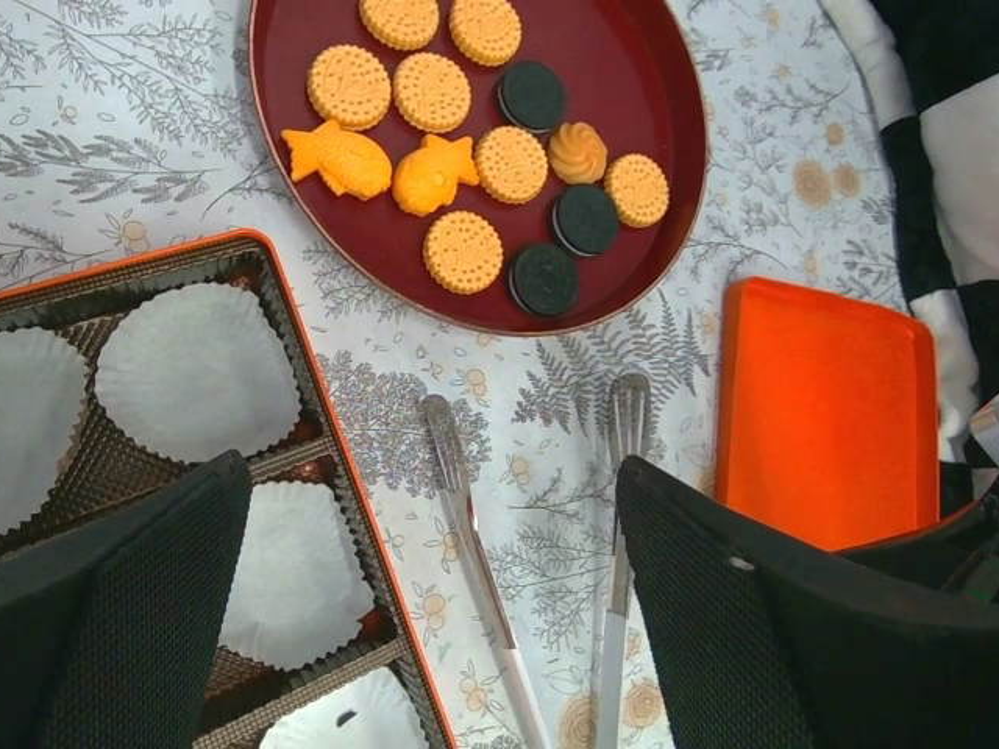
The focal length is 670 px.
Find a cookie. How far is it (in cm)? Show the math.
Pixel: (511, 164)
Opposite edges: (511, 127), (511, 203)
Apparent size = 203 - 127 = 76 px
Real size ≈ 4.9 cm
Distance from the camera = focal length × real size / apparent size = 670 × 4.9 / 76 = 43.2 cm
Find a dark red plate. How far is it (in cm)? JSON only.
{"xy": [631, 70], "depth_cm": 46.8}
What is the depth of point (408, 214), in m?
0.392
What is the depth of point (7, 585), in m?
0.077
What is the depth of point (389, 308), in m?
0.388
